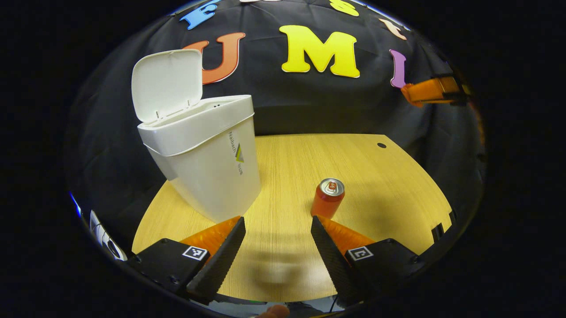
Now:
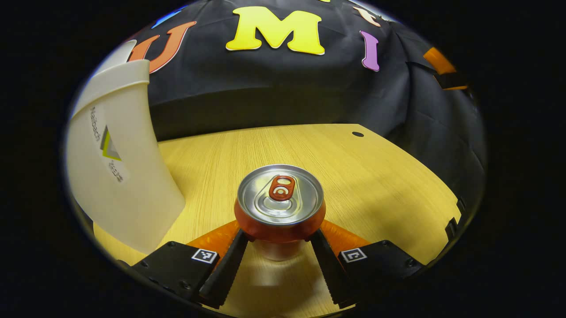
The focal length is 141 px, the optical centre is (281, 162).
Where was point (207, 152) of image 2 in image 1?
[268, 152]
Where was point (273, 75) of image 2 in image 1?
[320, 95]
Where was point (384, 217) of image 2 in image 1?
[384, 208]
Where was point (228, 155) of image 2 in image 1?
[285, 156]
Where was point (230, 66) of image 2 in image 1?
[285, 85]
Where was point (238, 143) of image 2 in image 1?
[291, 147]
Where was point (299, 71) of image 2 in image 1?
[339, 92]
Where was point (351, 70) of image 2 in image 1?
[381, 89]
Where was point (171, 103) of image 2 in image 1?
hidden
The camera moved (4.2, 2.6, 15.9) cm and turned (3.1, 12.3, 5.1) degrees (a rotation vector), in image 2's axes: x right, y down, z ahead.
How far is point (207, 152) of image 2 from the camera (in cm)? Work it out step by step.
Match in image 1: (268, 152)
Lens distortion: too large to triangulate
Depth ~ 35.8 cm
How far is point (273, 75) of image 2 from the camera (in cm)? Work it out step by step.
Match in image 1: (320, 95)
Lens distortion: too large to triangulate
Depth ~ 35.9 cm
